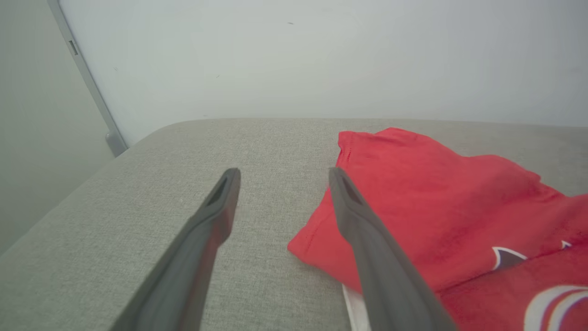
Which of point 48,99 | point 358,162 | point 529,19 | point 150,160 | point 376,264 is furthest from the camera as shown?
point 48,99

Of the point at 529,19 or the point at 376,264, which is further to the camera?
the point at 529,19

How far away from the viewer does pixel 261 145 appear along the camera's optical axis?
0.36m

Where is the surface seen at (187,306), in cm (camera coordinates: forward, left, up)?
(5.6, 2.7, -3.8)

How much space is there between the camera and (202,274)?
6.5cm

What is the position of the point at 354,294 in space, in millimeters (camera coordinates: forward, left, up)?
(169, -47, -104)

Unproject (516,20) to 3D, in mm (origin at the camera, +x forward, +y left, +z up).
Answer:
(444, -472, 291)

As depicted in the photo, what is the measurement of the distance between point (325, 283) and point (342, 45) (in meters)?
0.51

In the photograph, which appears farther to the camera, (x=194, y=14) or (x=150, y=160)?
(x=194, y=14)

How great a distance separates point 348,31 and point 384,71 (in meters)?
0.13

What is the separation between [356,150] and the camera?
0.25 m

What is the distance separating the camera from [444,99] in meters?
0.55

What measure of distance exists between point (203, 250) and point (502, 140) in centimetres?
44.2

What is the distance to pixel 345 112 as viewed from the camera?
608 millimetres

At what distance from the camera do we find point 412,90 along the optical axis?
554 millimetres

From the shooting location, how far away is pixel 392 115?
23.16 inches

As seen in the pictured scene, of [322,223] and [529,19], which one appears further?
[529,19]

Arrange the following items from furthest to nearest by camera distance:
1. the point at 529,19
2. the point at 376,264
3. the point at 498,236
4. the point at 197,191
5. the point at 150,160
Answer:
the point at 529,19, the point at 150,160, the point at 197,191, the point at 498,236, the point at 376,264

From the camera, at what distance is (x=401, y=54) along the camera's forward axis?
0.51 meters

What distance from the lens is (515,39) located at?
462 mm

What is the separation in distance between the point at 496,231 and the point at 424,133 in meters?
0.23

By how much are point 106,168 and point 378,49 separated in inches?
23.22

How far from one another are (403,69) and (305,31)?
24.7cm
